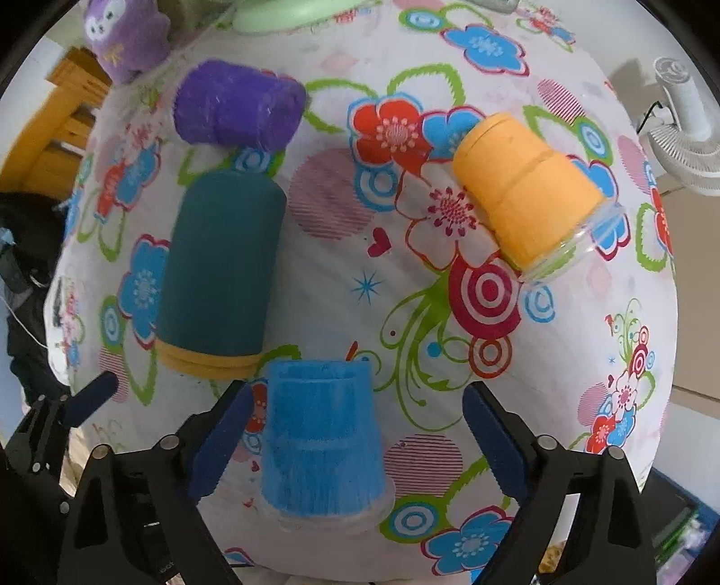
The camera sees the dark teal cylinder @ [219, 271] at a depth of 0.122 m.
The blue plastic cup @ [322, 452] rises 0.070 m from the tabletop.
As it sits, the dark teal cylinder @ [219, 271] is 0.058 m tall.
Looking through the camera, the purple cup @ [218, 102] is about 0.115 m away.
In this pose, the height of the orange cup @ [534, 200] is 0.067 m.
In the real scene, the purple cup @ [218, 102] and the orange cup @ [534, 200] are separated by 0.178 m, point to point.
